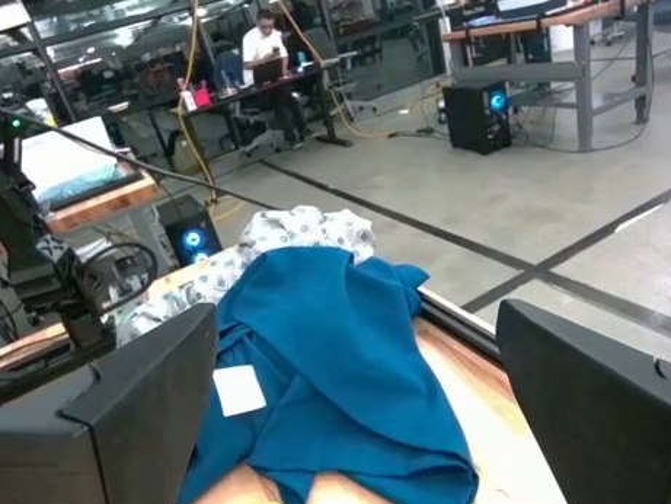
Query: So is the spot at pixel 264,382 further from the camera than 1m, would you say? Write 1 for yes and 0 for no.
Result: 0
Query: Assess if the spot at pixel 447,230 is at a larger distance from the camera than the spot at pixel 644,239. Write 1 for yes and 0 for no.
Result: 1
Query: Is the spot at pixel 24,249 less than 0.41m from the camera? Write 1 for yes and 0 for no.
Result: 0
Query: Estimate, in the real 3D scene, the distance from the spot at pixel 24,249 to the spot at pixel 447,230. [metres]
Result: About 2.32m
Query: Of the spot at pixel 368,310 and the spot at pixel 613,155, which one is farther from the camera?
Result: The spot at pixel 613,155
